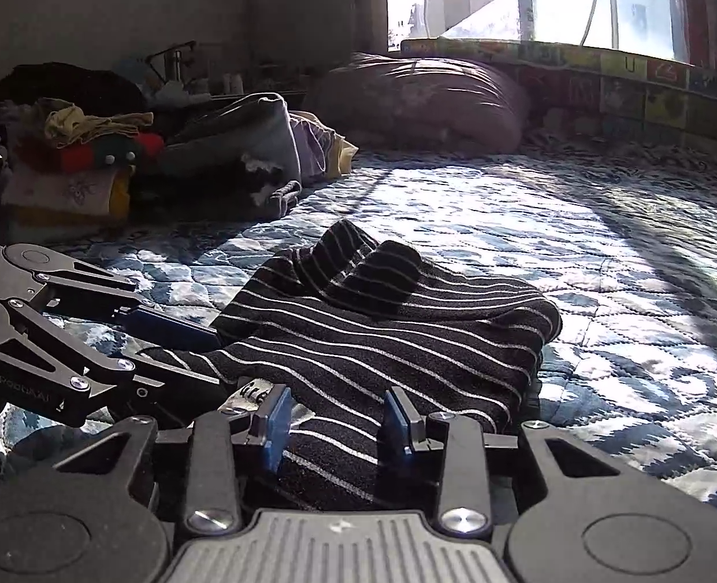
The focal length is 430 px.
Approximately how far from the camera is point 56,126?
0.417m

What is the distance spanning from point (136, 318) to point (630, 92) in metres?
1.735

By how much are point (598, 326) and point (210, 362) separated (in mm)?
275

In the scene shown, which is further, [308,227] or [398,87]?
[398,87]

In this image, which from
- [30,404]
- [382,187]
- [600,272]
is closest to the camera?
[30,404]

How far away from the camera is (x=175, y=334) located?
0.221 m

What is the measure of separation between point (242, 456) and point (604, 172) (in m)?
1.212

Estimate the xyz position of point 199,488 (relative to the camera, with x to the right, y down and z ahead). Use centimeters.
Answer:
(-2.6, 3.3, 6.3)

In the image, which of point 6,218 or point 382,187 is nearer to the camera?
point 6,218

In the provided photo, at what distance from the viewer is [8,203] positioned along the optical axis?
0.436 meters

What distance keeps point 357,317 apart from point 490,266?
0.202 metres

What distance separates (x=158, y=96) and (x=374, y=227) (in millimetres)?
1327

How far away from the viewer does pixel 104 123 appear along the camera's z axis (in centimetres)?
48.1

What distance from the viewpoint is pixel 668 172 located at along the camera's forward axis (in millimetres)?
1079

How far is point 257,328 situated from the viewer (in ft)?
0.785

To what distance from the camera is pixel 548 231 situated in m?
0.494

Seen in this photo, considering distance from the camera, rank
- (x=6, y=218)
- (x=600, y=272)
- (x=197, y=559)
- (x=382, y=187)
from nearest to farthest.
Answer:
(x=197, y=559)
(x=600, y=272)
(x=6, y=218)
(x=382, y=187)

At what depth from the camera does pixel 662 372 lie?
234mm

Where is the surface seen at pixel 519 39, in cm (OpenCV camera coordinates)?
(66.0, -101.1, 143.4)

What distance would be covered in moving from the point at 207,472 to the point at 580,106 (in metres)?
1.782

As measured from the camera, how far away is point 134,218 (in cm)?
55.9

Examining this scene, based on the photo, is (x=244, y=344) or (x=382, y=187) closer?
(x=244, y=344)

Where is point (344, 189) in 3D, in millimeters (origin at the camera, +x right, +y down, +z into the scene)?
(-23, -174, 728)
